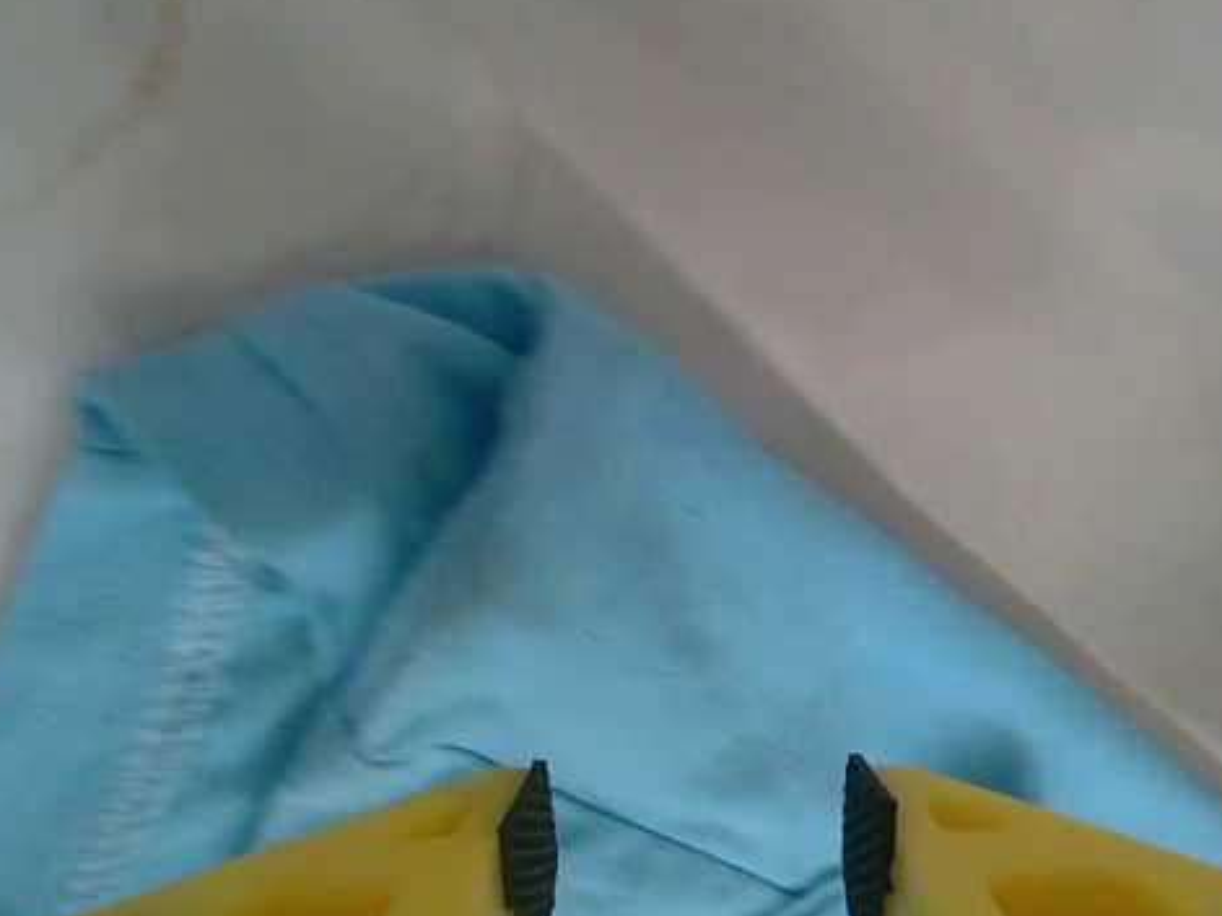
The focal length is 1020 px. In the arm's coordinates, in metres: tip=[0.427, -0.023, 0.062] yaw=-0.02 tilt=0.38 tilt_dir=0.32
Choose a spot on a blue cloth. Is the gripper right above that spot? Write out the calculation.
Blue cloth: pixel (382, 541)
Going straight down, the gripper lands at: (608, 662)
Gap right in the picture ≈ -0.023 m
Gap up in the picture ≈ 0.019 m
Picture right, in the arm's axes = (cos(yaw), sin(yaw)) = (cos(-0.02), sin(-0.02)) = (1.000, -0.020)
Picture up, in the arm's axes = (-sin(yaw), cos(yaw)) = (0.020, 1.000)
Move = gap right × picture right + gap up × picture up = -0.023 × (1.000, -0.020) + 0.019 × (0.020, 1.000) = (-0.023, 0.019) m
Target = tip + move = (0.427, -0.023) + (-0.023, 0.019) = (0.404, -0.004) m
Distance to move = √((-0.023)² + 0.019²) = 0.030 m
Lined up (within 0.02 m)? 0.030 ≥ 0.02, so no
